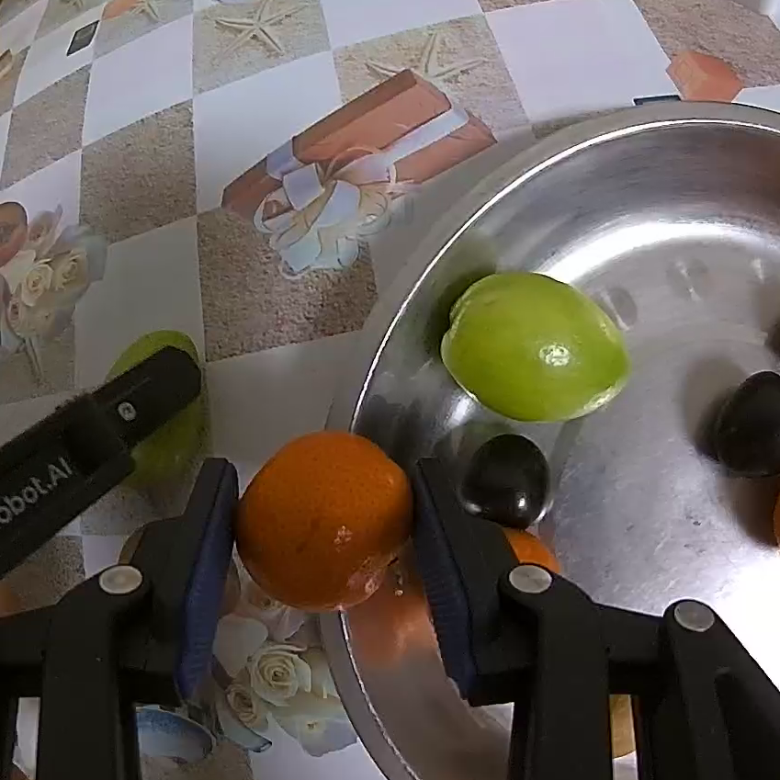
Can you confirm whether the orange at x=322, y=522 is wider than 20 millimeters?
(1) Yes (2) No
(1)
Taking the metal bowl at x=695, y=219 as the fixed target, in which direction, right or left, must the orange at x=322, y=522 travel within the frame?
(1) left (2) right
(2)
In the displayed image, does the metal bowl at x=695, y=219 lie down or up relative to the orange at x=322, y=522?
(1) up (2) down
(1)
